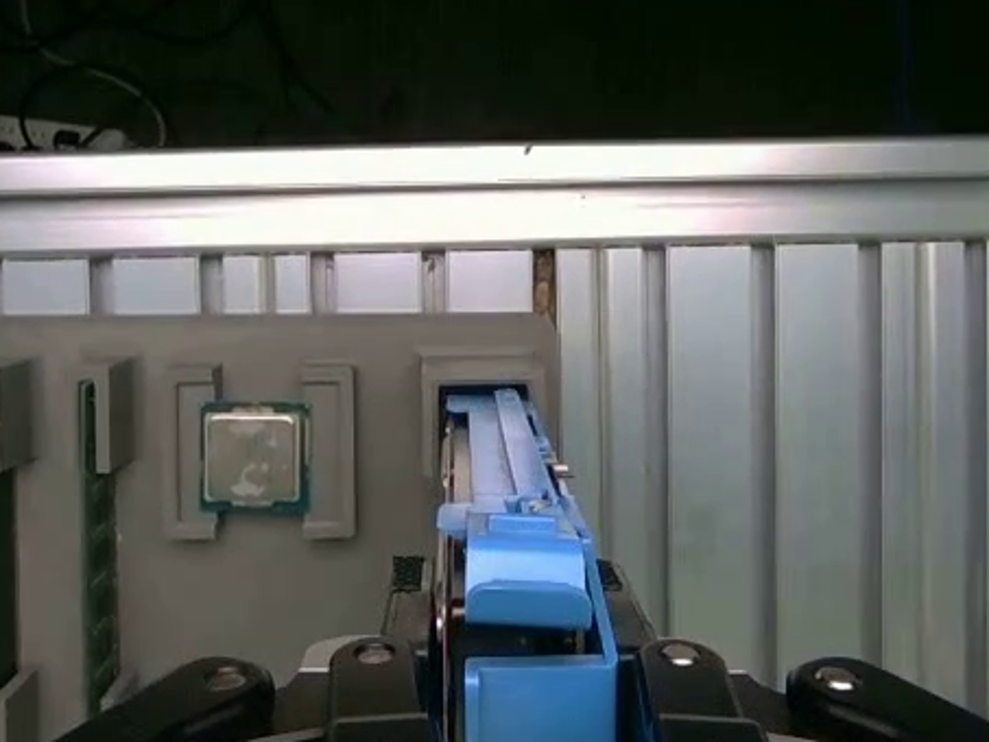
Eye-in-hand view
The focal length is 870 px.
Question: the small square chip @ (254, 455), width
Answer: Maybe 3.6 cm.

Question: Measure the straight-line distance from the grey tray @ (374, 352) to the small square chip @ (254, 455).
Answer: ~5.3 cm

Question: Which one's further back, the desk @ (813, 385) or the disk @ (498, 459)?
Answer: The desk is the more distant one.

